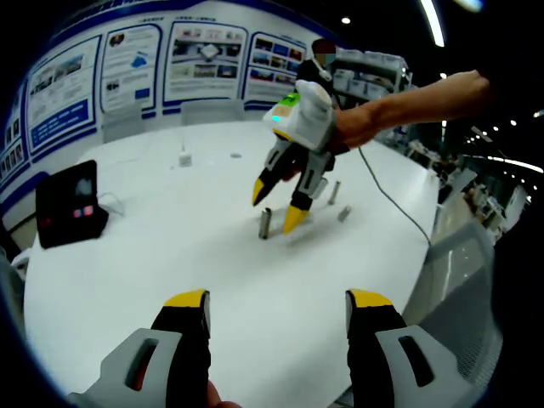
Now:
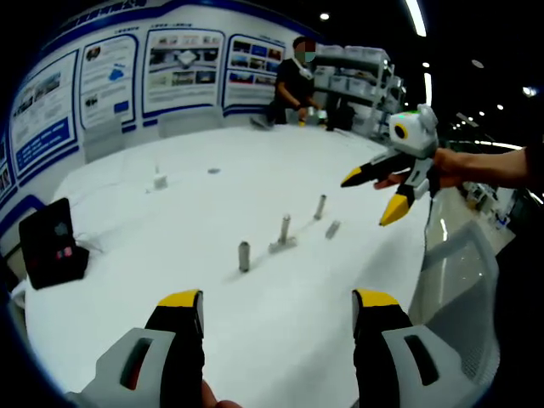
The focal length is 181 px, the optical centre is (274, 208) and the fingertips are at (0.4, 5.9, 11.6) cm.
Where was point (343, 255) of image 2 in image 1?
[354, 236]
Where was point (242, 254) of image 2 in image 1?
[263, 220]
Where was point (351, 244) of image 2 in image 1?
[361, 229]
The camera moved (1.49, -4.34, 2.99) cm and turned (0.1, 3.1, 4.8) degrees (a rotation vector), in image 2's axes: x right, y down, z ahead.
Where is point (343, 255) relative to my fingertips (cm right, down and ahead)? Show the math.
In image 1: (354, 236)
Lens distortion: too large to triangulate
Depth by eye: about 31.0 cm
Right of the camera: about 12.8 cm
Down from the camera: about 8.7 cm
From the fingertips = (right, down, depth) - fingertips = (12.8, 8.7, 31.0) - (0.4, 5.9, 11.6) = (12.4, 2.8, 19.4) cm
If I closed now, would that point be between the fingertips? no
